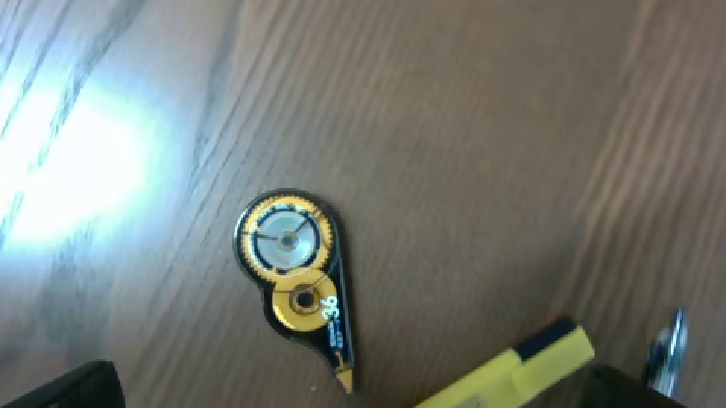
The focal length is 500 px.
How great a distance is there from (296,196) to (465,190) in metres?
0.082

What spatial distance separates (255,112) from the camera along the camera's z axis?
230 millimetres

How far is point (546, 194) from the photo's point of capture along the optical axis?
0.249 m

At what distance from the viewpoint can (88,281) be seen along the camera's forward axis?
217mm

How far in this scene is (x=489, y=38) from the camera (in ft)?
0.810

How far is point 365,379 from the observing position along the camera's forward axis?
234 millimetres

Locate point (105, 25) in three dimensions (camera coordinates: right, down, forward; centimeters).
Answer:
(-11.7, -8.2, 22.1)

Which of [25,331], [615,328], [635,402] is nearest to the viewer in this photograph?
[635,402]

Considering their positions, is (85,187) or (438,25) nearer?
(85,187)

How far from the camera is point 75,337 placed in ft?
0.707

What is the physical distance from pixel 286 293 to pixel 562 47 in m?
0.182

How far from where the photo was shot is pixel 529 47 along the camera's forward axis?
250 mm

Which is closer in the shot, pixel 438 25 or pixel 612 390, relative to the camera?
pixel 612 390

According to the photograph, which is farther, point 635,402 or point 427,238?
point 427,238

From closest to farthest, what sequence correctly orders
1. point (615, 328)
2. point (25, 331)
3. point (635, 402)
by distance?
point (635, 402)
point (25, 331)
point (615, 328)

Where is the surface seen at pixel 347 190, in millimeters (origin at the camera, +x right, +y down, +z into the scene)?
(-8, -6, 235)

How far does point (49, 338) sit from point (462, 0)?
0.821ft

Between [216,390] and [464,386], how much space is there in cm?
11.6

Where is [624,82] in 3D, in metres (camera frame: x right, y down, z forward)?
(0.133, -0.062, 0.257)

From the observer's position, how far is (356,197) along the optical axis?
23.5cm

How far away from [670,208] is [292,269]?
0.643ft

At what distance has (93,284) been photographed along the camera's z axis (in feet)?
0.713

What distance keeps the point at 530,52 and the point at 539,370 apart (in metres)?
0.155
